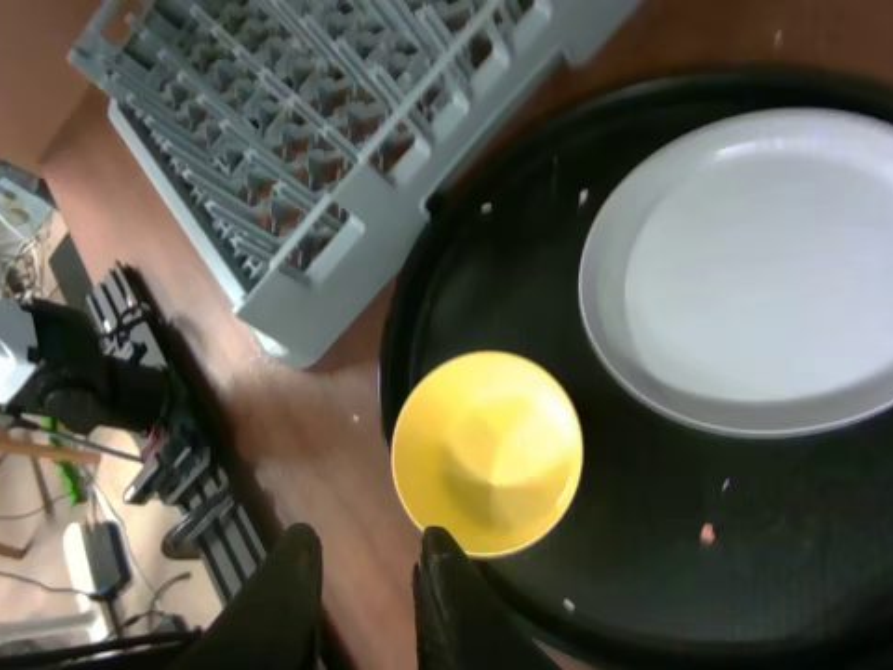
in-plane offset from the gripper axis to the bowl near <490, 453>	right 8.2 cm; down 16.7 cm
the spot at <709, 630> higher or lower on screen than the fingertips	lower
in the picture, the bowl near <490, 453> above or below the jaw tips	above
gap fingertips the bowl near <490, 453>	32.0 cm
